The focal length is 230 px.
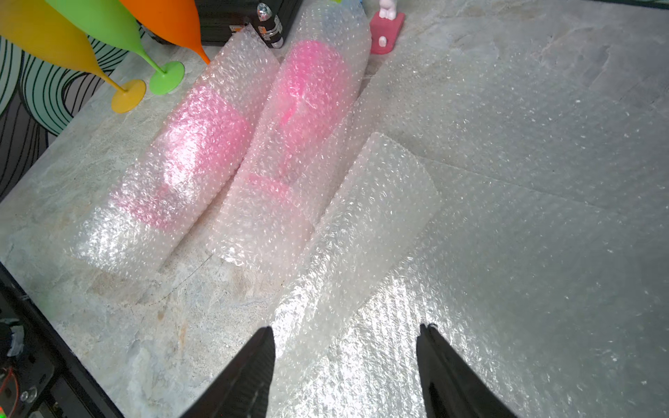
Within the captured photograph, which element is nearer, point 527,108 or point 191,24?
point 527,108

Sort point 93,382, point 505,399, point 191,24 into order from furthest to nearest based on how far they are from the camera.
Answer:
point 191,24 → point 93,382 → point 505,399

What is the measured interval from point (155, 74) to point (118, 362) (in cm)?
46.7

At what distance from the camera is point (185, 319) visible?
283 mm

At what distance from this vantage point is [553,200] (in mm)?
246

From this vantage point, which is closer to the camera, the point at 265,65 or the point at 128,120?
the point at 265,65

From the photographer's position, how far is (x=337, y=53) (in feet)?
0.919

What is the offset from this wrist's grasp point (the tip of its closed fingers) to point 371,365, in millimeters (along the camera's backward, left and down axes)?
(-137, -32, 95)

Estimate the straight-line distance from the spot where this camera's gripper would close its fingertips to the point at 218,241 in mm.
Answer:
181

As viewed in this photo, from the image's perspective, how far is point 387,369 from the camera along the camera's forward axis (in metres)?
0.229

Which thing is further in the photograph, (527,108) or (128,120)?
(128,120)

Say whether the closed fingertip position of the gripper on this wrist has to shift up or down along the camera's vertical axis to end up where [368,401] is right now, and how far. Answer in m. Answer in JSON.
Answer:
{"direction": "down", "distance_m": 0.122}

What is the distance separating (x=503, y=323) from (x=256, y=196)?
0.265 m

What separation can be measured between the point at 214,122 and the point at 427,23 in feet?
1.127

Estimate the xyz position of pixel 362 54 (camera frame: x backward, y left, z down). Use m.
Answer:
(-0.310, -0.032, -0.189)

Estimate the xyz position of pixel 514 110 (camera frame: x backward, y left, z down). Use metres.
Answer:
(-0.288, -0.216, -0.111)

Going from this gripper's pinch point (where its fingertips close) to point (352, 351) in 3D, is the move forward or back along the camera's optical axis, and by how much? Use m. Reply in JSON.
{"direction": "forward", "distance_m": 0.144}

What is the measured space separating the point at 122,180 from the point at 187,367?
0.210 m

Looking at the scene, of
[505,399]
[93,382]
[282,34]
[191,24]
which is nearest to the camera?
[505,399]

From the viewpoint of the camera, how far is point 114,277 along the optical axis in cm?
32.3

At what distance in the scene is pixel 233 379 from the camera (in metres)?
0.066

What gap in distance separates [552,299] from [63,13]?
0.661 metres

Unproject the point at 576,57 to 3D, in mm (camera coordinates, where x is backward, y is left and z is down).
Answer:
(-299, -305, -178)

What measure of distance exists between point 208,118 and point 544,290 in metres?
0.400

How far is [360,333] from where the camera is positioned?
0.242 m

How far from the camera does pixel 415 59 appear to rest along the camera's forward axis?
344 mm

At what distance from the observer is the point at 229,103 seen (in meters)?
0.290
